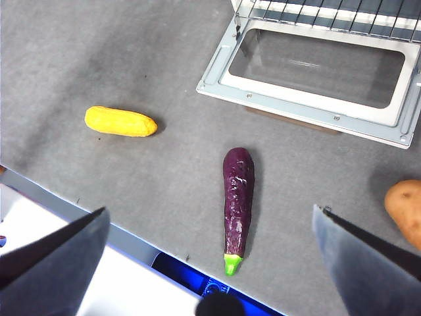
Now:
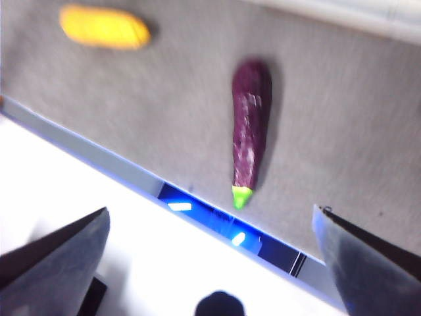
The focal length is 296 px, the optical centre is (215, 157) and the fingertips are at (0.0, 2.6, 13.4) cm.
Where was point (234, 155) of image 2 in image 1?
[225, 226]
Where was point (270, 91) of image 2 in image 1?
[253, 173]
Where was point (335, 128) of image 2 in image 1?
[305, 204]
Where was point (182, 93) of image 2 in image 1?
[182, 174]
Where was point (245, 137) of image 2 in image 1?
[235, 211]
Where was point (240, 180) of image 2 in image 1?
[231, 249]
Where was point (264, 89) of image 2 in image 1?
[248, 171]
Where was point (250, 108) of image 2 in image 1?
[238, 187]
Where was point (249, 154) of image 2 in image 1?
[238, 226]
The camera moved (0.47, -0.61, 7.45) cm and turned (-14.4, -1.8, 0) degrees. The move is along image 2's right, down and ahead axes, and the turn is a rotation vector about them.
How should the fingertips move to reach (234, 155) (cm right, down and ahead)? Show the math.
Match in image 1: (225, 226)
Lens distortion: small
With the camera's turn undone = (225, 226) rotated by (14.4, 1.8, 0) degrees = (234, 150)
Shift in y = 150 - 155 = -5 px, too small to triangulate
Depth: about 32.2 cm
Right of the camera = (x - centre x) * depth / focal length = (234 - 215) * 32.2 / 296 = 2.1 cm
Down from the camera = (y - centre y) * depth / focal length = (155 - 157) * 32.2 / 296 = -0.2 cm
From the fingertips = (right, down, depth) - fingertips = (2.1, -0.2, 32.2) - (0.0, 2.6, 13.4) = (2.1, -2.8, 18.8) cm
Between the fingers? no
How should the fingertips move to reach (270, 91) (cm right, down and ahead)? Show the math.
Match in image 1: (253, 173)
Lens distortion: small
With the camera's turn undone = (253, 173) rotated by (14.4, 1.8, 0) degrees = (263, 98)
Shift in x = 263 - 270 = -7 px, too small to triangulate
Depth: about 32.3 cm
Right of the camera = (x - centre x) * depth / focal length = (270 - 215) * 32.3 / 296 = 6.0 cm
Down from the camera = (y - centre y) * depth / focal length = (91 - 157) * 32.3 / 296 = -7.2 cm
From the fingertips = (right, down, depth) - fingertips = (6.0, -7.2, 32.3) - (0.0, 2.6, 13.4) = (6.0, -9.8, 18.9) cm
Between the fingers? no
